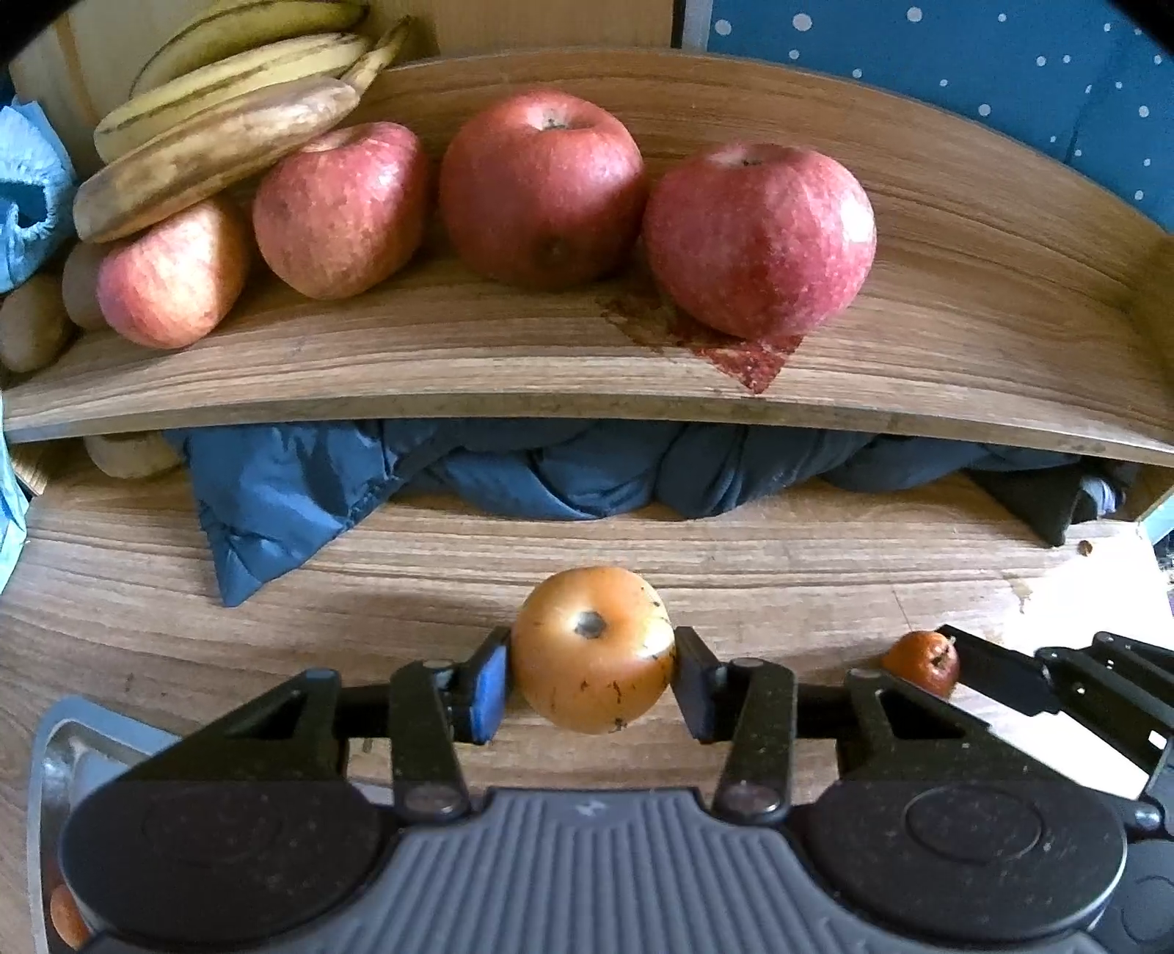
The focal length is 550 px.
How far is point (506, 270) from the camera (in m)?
0.15
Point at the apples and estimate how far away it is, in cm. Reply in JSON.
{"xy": [542, 187], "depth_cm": 12.9}
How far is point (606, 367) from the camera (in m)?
0.15
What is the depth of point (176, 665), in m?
0.17
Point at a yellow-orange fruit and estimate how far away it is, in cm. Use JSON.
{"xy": [591, 649], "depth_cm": 11.8}
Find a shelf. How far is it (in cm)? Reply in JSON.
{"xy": [513, 359], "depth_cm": 15.2}
